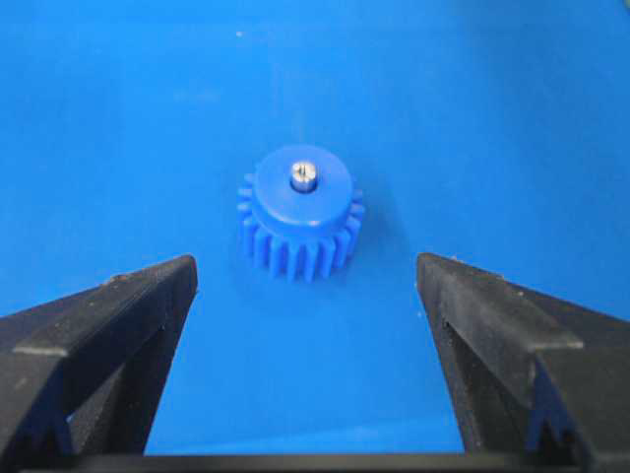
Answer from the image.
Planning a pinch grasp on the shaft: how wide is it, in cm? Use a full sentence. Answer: The shaft is approximately 1.3 centimetres in width.
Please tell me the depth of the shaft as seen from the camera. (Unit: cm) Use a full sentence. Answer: From the lens, the shaft is about 30.7 centimetres away.
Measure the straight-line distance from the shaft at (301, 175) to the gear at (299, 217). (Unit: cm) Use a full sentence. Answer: In the real scene, the shaft and the gear are separated by 2.2 centimetres, point to point.
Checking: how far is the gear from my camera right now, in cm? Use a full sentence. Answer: The z-distance from the camera to the gear is 29.9 centimetres.
